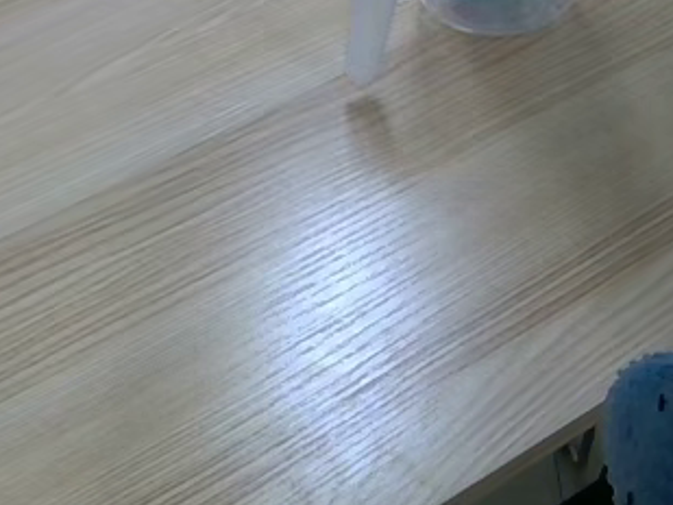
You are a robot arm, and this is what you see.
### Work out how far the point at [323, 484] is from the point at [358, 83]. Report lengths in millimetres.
206

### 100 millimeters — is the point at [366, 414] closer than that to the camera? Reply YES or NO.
NO.

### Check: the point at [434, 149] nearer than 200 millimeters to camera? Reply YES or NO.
NO.

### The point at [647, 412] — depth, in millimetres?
108

